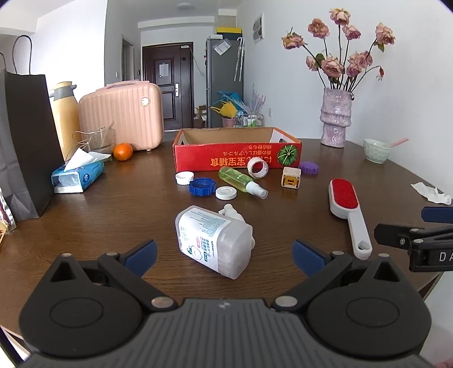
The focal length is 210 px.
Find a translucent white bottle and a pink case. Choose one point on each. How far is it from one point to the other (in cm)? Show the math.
Translucent white bottle: at (217, 240), depth ~ 20.9 cm
Pink case: at (131, 105), depth ~ 60.8 cm
Gap across the image ~ 44.3 cm
Depth gap = 60.8 - 20.9 = 39.9 cm
Total distance = sqrt(gap across the image**2 + depth gap**2) = sqrt(44.3**2 + 39.9**2) = 59.6 cm
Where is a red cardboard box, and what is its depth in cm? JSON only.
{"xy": [198, 150], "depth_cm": 49.6}
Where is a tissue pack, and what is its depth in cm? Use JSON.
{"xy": [76, 180], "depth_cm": 40.8}
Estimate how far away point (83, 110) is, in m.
0.570
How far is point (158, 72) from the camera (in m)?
4.151
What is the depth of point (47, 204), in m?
0.369
